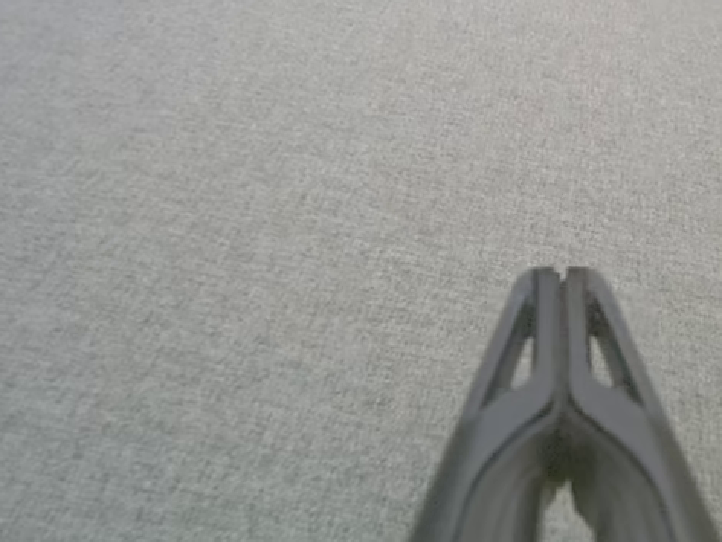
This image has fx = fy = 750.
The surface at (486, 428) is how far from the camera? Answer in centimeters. 7.6
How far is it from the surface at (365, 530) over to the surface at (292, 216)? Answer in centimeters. 9.1
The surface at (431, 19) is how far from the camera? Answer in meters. 0.312
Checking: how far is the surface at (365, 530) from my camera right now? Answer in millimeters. 155
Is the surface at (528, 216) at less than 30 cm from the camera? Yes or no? Yes
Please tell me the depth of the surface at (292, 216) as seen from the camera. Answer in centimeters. 21.5
